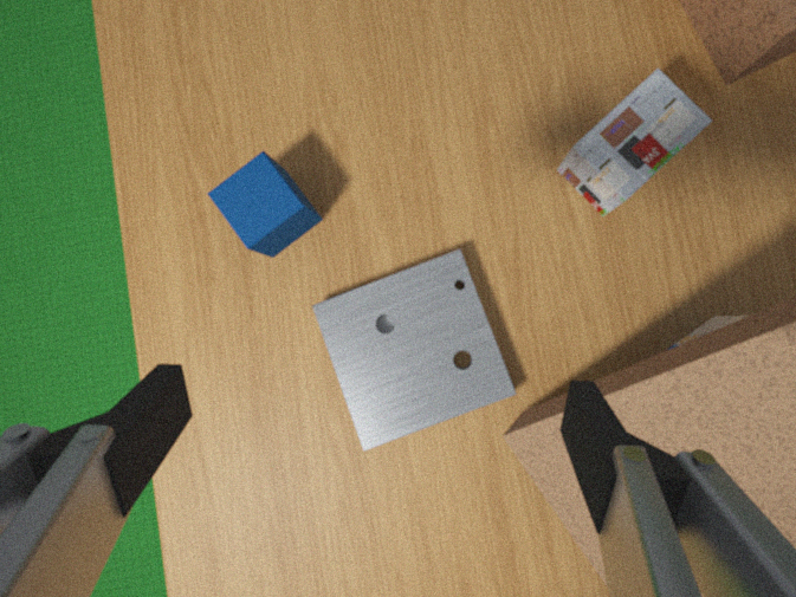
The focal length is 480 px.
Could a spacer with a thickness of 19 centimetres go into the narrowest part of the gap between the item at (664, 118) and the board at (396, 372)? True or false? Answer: false
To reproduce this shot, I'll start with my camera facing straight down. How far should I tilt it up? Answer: 7°
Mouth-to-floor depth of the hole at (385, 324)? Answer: 1 centimetre
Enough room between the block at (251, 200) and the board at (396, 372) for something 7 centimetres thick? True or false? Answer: false
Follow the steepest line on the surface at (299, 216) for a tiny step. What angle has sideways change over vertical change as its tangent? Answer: 1°
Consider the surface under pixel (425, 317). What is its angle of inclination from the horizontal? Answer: 0°
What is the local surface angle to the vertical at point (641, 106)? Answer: 90°
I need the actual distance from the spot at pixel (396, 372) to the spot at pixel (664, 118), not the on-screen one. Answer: 23 centimetres
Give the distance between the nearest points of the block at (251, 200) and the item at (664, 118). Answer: 17 centimetres
